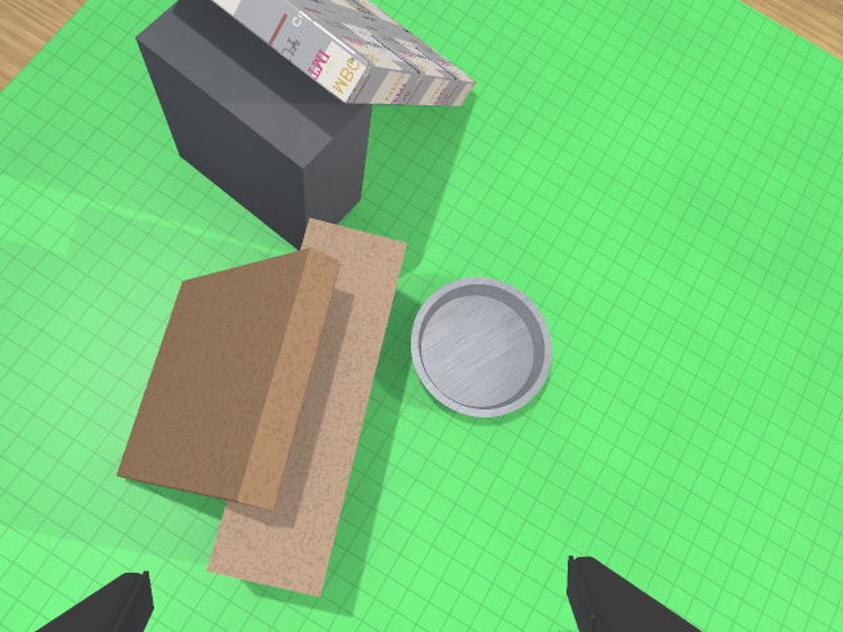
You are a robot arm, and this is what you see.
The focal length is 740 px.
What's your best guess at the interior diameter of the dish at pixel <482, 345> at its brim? 51 mm
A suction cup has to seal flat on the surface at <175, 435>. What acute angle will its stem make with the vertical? 54 deg
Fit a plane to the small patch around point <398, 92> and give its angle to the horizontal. 90 deg
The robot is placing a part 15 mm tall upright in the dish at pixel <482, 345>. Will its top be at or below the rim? no
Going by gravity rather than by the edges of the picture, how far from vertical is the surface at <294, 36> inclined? 50 deg
